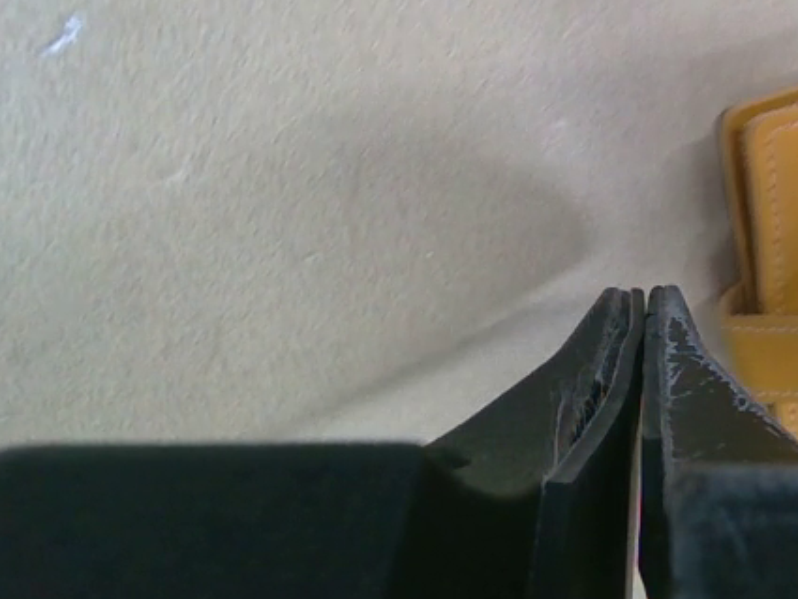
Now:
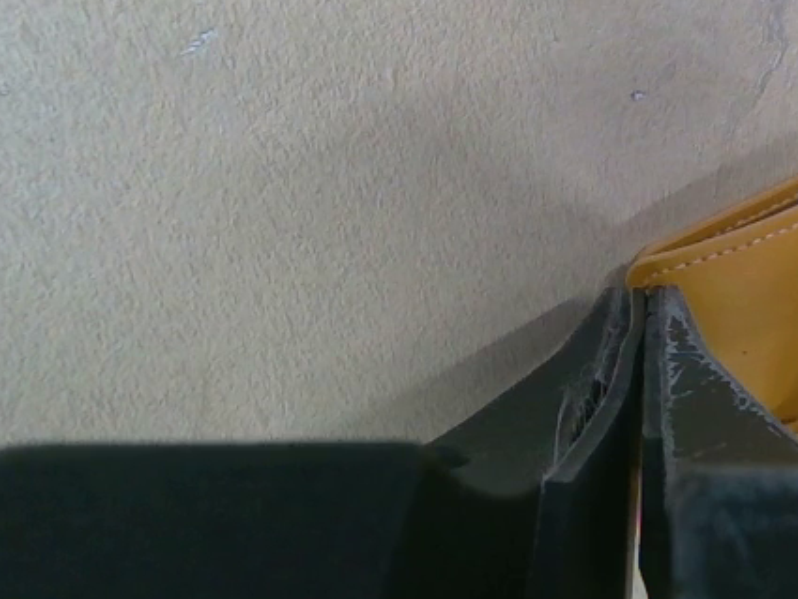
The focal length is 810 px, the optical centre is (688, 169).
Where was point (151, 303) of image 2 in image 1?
[321, 84]
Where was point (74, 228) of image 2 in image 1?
[266, 3]
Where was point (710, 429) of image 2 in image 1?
on the gripper
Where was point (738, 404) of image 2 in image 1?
on the gripper
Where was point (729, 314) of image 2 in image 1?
out of view
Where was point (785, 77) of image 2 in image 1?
out of view
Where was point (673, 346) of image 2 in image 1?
on the gripper
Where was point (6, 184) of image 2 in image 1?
out of view
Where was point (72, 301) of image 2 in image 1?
[257, 71]
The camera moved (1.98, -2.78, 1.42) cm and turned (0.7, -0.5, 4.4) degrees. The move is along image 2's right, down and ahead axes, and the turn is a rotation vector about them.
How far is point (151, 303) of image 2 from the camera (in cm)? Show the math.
Match in image 1: (321, 84)
Lens distortion: small
Without the rotation = (321, 84) rotated by (-0.7, 0.5, -4.4) degrees = (325, 122)
Shift in y = 122 - 303 = -181 px
Pixels from centre = 122 - 169 = -47 px
Depth = (focal length * move down - pixels from centre * move ahead) / shift = (810 * (-2.78) - (-47) * 1.42) / (-181) = (-2251.8 - (-66.74)) / (-181) = -2185.06 / (-181) = 12.1 cm
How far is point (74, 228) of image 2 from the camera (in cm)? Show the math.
Match in image 1: (266, 3)
Lens distortion: too large to triangulate
Depth by eye ~ 11.3 cm
